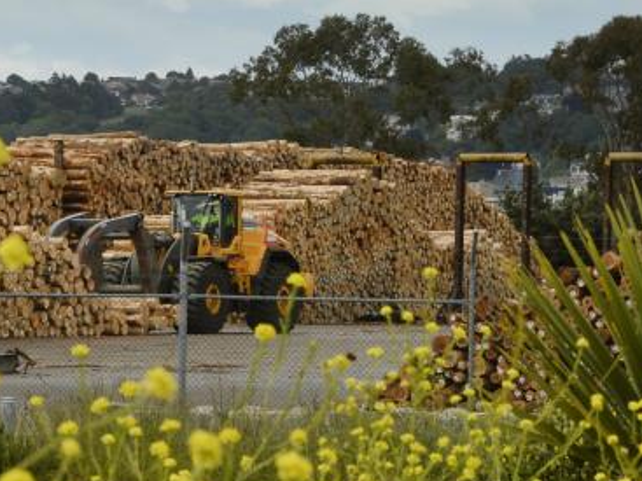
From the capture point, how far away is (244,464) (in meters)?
8.69

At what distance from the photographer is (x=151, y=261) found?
46035 mm

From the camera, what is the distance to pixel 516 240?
77144 mm

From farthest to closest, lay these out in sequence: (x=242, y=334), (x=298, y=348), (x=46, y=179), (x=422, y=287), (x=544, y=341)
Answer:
1. (x=422, y=287)
2. (x=46, y=179)
3. (x=242, y=334)
4. (x=298, y=348)
5. (x=544, y=341)

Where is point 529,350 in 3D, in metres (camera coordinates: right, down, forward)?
(0.74, 0.39, 14.41)

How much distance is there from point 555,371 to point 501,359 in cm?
1103

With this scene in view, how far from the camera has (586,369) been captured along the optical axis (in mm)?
13456

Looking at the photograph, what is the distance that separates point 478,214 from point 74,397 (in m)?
55.9

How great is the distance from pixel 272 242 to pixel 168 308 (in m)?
2.52

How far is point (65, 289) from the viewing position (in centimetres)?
4845

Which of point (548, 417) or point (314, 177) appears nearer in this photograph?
point (548, 417)

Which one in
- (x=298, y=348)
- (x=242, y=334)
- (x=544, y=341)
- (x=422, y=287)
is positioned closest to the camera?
(x=544, y=341)

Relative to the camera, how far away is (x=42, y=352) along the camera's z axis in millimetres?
41673

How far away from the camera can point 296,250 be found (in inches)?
2360

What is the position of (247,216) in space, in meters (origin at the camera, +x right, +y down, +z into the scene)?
(-1.09, -0.36, 60.15)

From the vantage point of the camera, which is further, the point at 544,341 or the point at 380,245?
the point at 380,245

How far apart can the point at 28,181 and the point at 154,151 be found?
33.5 feet

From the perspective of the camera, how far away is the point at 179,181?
67.8 meters

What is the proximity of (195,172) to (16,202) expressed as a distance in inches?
532

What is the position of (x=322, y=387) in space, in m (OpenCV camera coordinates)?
(0.01, 0.98, 27.05)

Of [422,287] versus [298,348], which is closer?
[298,348]

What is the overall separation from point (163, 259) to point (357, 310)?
497 inches

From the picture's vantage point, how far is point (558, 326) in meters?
13.4
